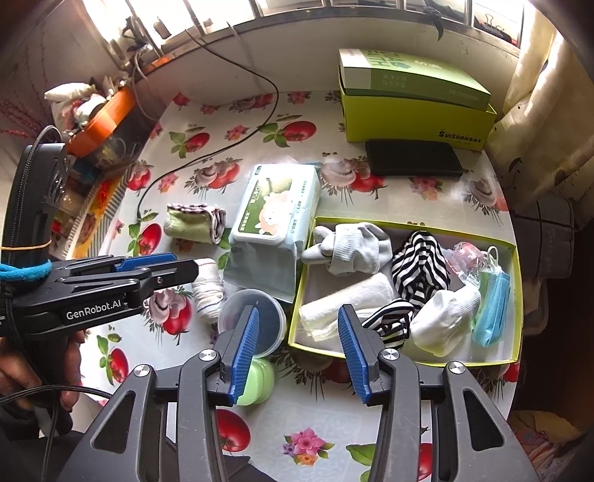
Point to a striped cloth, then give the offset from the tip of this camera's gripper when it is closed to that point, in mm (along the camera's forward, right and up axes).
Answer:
[419, 267], offset (93, 132, 20)

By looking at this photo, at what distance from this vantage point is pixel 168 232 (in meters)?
0.33

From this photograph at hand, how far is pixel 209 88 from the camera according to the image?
1.454 feet

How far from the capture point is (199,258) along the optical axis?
328 millimetres

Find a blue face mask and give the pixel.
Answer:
[494,297]

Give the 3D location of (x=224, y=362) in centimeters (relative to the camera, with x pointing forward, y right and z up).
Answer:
(7.6, -2.7, -4.2)

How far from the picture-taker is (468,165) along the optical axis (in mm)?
295

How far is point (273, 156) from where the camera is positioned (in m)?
0.38

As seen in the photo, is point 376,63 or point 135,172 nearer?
point 376,63

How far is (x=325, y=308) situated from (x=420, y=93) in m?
0.33

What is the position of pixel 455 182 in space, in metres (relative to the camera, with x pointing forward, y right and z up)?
(0.288, 0.253, 0.111)

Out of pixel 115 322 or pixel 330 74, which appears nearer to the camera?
pixel 115 322

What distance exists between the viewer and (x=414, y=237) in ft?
0.78

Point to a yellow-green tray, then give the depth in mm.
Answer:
(406,228), 247 mm

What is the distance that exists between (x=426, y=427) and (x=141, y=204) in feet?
2.09

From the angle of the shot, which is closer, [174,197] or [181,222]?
[181,222]

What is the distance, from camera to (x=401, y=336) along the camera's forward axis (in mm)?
199

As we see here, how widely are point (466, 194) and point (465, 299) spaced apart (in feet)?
0.63

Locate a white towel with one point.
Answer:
[345, 300]

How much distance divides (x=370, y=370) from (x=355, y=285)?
17.0 cm

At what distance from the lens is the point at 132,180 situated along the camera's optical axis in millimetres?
414
